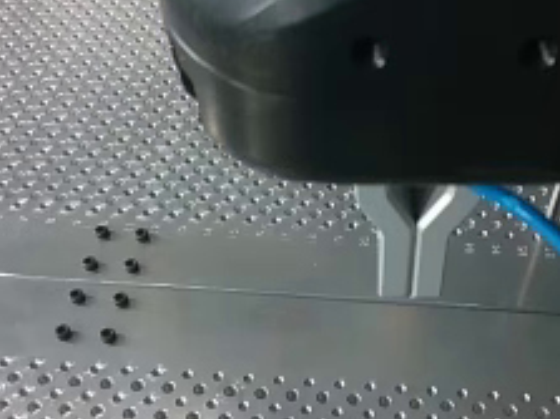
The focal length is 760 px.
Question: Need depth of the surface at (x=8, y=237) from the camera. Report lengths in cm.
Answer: 59.5cm.

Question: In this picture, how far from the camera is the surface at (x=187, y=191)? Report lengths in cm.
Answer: 61.8cm.

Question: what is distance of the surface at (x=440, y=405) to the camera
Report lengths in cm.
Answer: 47.6cm.

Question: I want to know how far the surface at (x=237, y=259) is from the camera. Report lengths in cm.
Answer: 56.8cm.

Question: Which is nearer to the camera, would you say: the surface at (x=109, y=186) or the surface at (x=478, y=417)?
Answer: The surface at (x=478, y=417).

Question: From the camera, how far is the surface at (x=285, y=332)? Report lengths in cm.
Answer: 52.1cm.

